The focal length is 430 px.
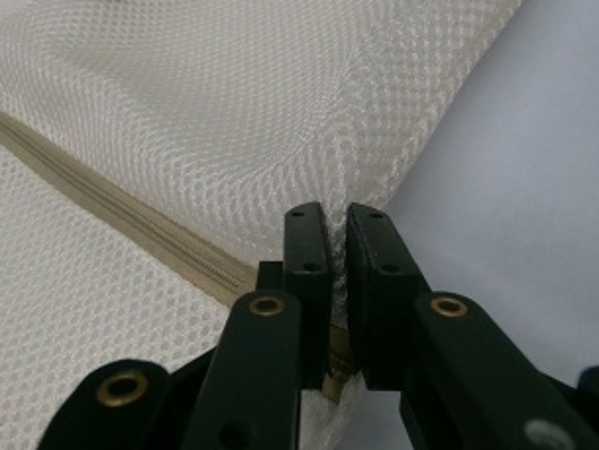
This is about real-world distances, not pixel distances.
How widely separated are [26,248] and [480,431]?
16.3 centimetres

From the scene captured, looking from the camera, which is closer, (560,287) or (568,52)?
(560,287)

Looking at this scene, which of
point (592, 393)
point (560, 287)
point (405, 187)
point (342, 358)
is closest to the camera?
point (592, 393)

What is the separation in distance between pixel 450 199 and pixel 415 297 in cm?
7.2

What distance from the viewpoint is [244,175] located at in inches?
5.41

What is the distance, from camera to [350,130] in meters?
0.115

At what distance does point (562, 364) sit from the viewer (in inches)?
4.30

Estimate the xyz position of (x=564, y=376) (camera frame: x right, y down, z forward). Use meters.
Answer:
(0.067, 0.038, 0.108)

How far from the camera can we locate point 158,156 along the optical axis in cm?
15.3

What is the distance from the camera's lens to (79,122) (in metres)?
0.176

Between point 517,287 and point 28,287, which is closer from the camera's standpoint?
point 517,287

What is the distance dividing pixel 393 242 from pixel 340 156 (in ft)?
0.122

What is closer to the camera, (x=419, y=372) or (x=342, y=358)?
(x=419, y=372)

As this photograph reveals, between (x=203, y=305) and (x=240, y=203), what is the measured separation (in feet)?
0.105

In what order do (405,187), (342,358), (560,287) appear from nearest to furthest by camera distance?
(342,358)
(560,287)
(405,187)

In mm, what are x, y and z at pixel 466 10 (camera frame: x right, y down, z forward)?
(51, -65, 130)

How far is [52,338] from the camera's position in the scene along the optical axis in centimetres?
12.6

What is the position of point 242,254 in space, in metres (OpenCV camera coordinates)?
(-0.017, 0.009, 0.127)

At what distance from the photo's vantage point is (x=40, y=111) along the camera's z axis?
0.185 meters

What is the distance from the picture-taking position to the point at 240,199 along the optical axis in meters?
0.130

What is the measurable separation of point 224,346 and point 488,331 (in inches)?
1.53

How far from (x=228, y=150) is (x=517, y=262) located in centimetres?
10.0

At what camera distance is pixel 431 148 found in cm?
14.6
